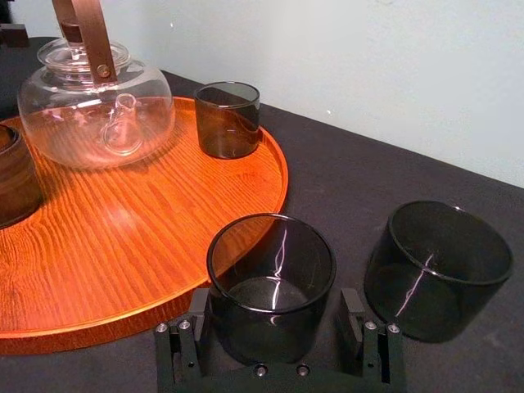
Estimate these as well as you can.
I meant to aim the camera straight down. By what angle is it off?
52 degrees
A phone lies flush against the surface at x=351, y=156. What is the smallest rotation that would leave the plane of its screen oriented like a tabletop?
0 degrees
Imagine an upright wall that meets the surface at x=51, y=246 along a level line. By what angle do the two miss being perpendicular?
0 degrees
